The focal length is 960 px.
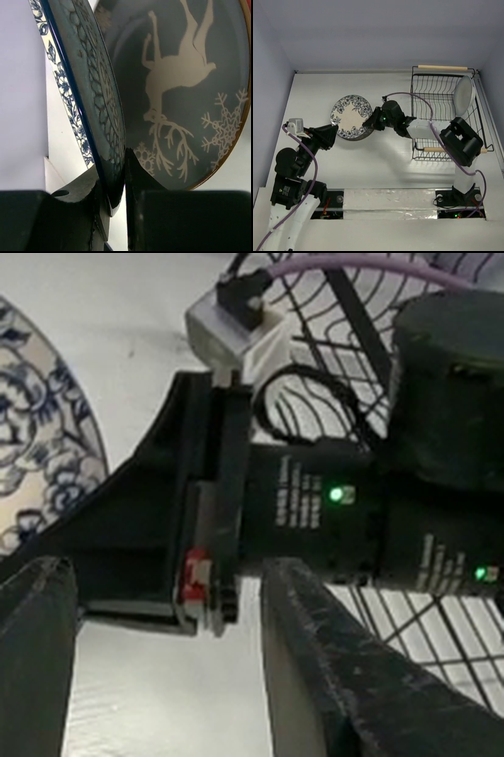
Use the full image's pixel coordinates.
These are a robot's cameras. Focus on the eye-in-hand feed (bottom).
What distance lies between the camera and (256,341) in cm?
41.8

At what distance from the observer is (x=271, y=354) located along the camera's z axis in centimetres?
43.5

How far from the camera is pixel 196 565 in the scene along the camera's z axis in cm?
35.9

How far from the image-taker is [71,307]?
0.65 meters

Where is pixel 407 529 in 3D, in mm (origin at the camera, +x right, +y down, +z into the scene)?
(59, 9, 367)

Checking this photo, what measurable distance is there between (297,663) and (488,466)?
0.846ft

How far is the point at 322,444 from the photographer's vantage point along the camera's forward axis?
39.7cm

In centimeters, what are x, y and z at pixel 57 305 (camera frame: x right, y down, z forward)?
(-13.3, -13.7, 64.1)

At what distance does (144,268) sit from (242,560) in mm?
414

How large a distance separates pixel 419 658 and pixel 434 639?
26 mm

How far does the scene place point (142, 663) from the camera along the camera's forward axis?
1.663 ft

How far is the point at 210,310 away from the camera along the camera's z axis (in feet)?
1.40

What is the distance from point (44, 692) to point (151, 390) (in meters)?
0.54

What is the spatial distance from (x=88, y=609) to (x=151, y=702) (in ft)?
0.43

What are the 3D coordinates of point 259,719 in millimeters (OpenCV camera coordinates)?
(4, 118, 530)

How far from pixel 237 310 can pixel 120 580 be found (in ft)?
0.43

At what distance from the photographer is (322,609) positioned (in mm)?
117

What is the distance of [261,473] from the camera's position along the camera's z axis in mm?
379
